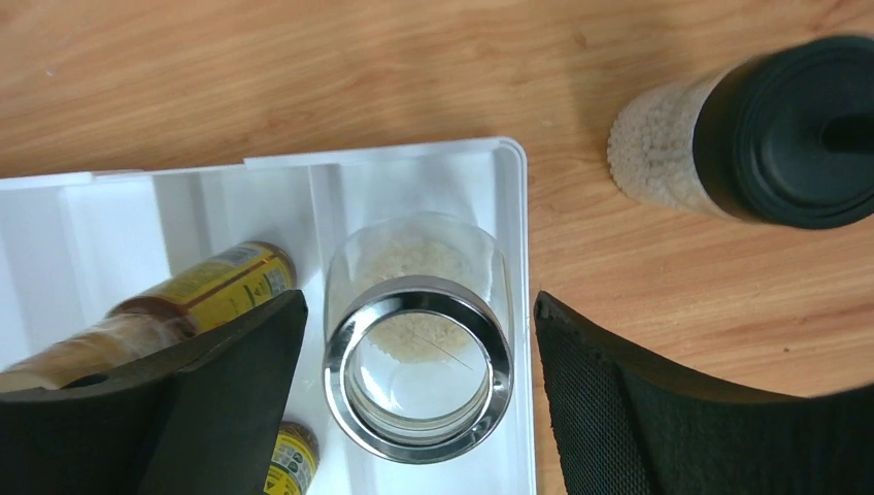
Q1. How deep is the black-lidded jar relative to the fingertips, in the gripper's pointing direction, in millimetres? No need to be exact.
A1. 37

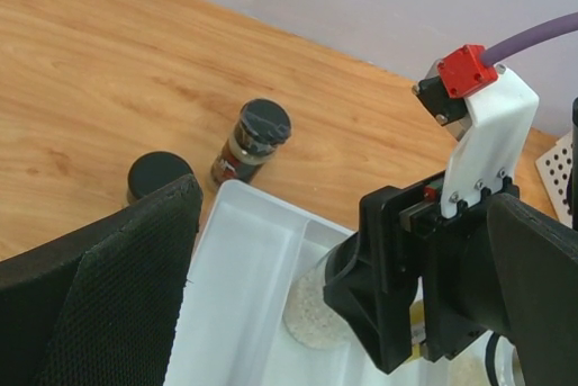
Q2. How deep is the black-lidded jar at (260, 134) relative to the fingertips, in the gripper's pointing direction, in millimetres? No need to be exact.
A2. 151

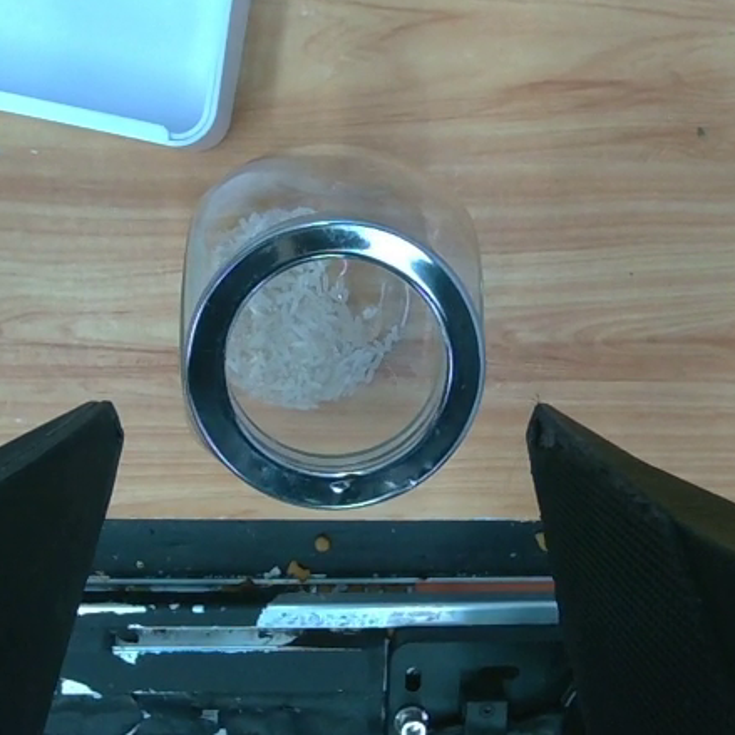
Q3. How deep is the jar relative to the fingertips, in the gripper's pointing direction, in millimetres? No need to be exact.
A3. 93

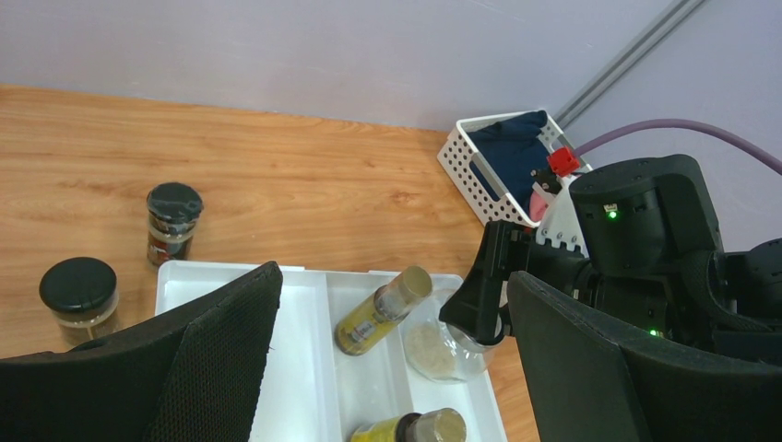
Q4. How deep is the bottle at (384, 308) relative to the fingertips, in the gripper's pointing direction, in millimetres? No need to be exact.
A4. 88

